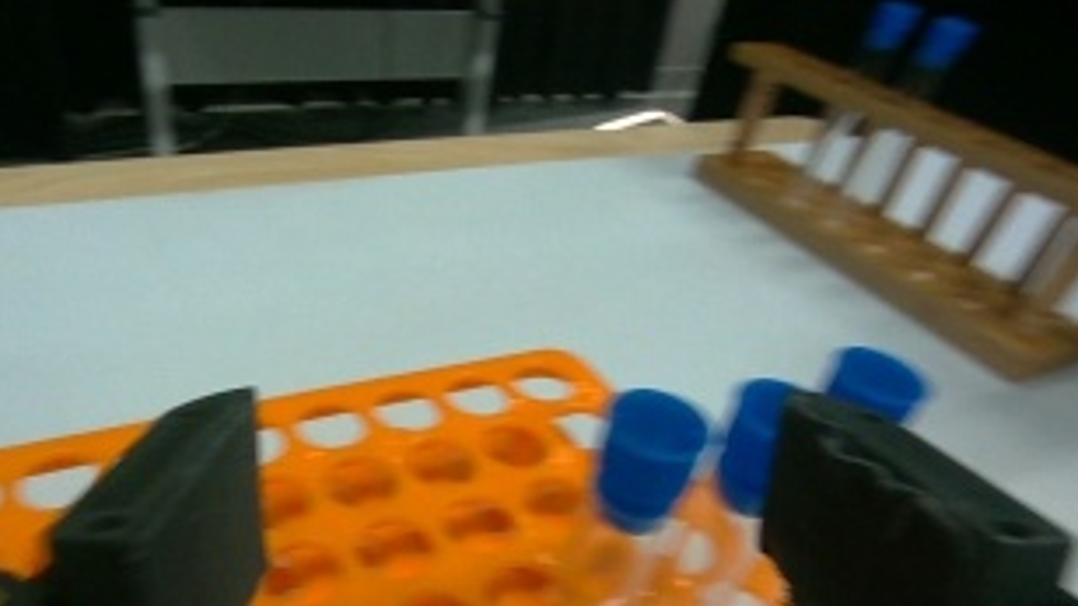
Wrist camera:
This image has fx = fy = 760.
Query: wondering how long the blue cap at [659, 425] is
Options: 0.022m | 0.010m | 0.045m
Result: 0.022m
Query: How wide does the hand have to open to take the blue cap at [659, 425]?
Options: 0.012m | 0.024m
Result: 0.012m
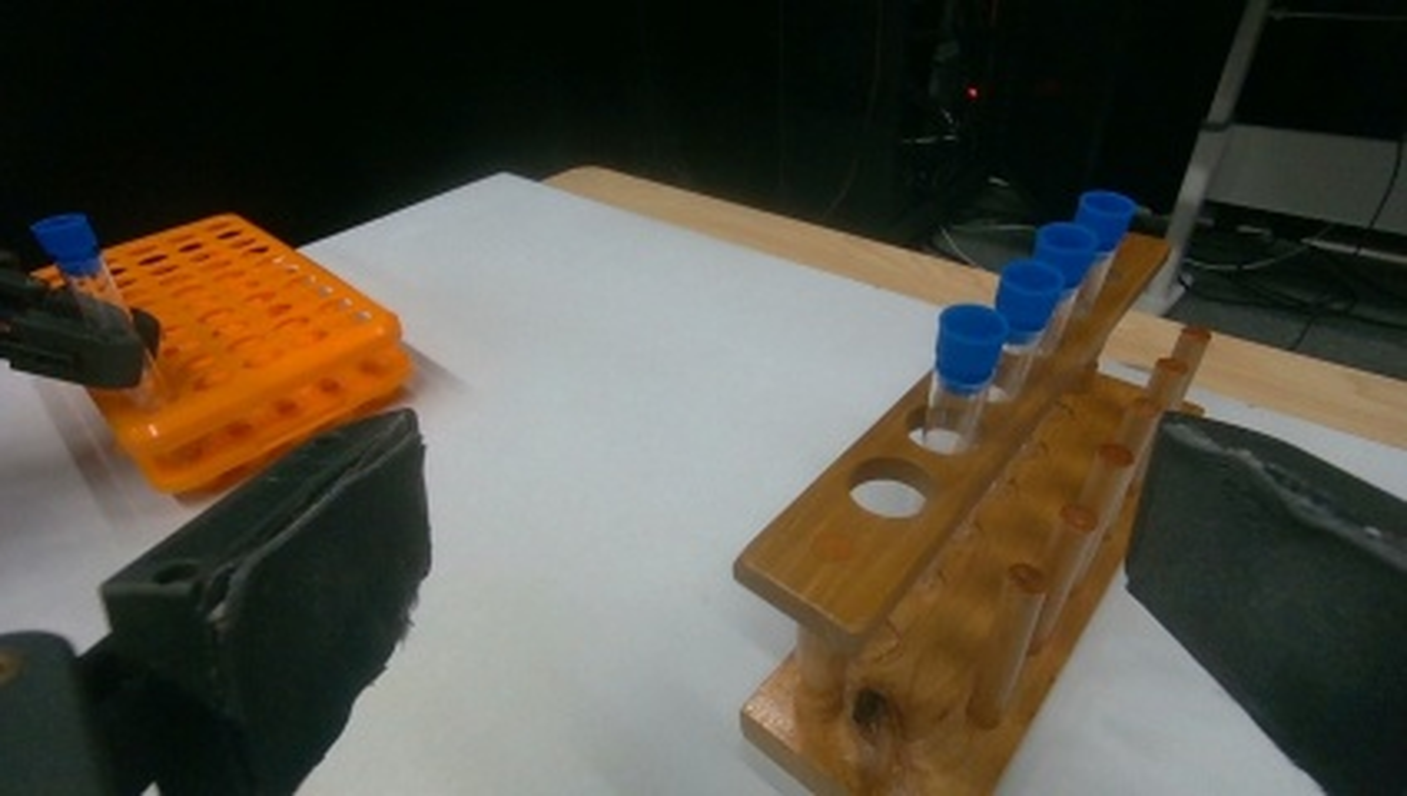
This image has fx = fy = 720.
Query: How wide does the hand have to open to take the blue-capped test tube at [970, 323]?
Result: 0.013m
